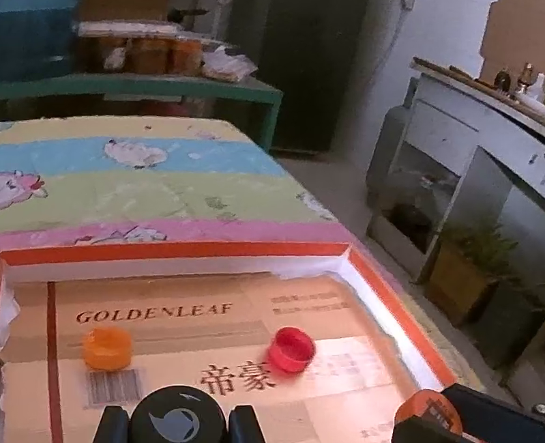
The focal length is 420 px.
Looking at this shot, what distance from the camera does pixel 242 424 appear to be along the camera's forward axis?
0.326 ft

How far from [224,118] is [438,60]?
1.235m

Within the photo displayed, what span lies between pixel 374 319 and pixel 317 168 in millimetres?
2029

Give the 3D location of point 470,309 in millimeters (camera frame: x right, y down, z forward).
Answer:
(683, 256, 1288)

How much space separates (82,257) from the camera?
282 mm

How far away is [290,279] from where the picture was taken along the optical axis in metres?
0.363

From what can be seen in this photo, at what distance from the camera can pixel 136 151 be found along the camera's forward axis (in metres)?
0.549

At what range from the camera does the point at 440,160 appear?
4.622 feet

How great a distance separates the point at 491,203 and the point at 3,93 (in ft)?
5.173

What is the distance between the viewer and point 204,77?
109.7 centimetres

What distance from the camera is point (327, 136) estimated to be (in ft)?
8.051

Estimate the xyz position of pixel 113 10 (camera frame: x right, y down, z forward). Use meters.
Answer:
(-0.378, -0.584, 0.964)

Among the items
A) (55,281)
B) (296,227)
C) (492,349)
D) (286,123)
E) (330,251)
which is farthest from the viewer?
(286,123)

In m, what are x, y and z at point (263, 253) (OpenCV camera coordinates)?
(-0.007, 0.027, 0.351)

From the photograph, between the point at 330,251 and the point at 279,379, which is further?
the point at 330,251

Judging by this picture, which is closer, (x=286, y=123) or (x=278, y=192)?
(x=278, y=192)

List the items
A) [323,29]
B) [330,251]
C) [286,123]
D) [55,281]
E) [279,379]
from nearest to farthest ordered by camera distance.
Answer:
1. [279,379]
2. [55,281]
3. [330,251]
4. [323,29]
5. [286,123]

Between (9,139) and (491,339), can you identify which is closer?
(9,139)

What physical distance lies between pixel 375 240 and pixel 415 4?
1.355 meters

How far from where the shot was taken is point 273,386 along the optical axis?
0.814 ft

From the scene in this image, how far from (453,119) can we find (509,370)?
83.2 cm

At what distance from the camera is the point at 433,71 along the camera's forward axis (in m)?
1.339

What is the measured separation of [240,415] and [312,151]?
2416 mm
